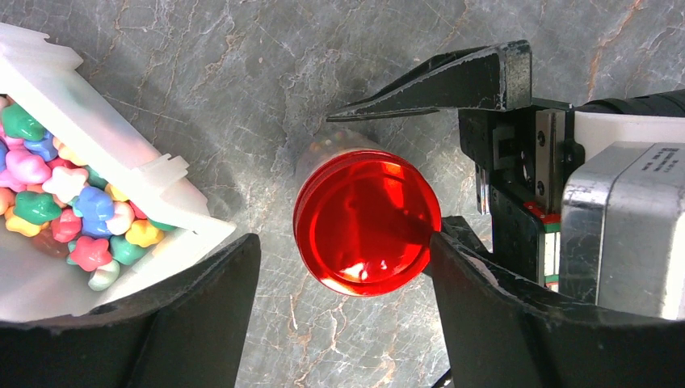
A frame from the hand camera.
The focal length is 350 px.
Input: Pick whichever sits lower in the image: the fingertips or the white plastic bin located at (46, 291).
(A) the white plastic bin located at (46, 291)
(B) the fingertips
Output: A
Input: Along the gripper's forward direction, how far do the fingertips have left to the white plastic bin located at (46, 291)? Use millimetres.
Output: 12 millimetres
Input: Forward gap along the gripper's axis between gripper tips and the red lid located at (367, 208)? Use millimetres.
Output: 8 millimetres
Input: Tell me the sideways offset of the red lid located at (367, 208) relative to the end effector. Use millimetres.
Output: right by 10 millimetres
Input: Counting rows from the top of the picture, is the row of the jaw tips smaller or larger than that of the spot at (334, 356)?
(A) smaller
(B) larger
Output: A
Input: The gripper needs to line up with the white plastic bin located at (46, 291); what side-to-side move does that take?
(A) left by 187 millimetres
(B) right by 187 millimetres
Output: A
